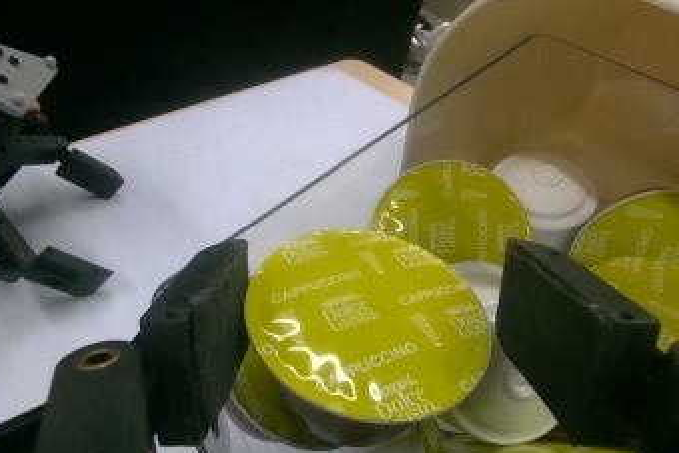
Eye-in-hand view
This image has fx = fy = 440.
> In this image, is the green foil-topped cappuccino capsule narrower than 2 cm?
(A) No
(B) Yes
A
> depth from camera for the green foil-topped cappuccino capsule
(A) 14.7 cm
(B) 8.4 cm
(C) 25.7 cm
B
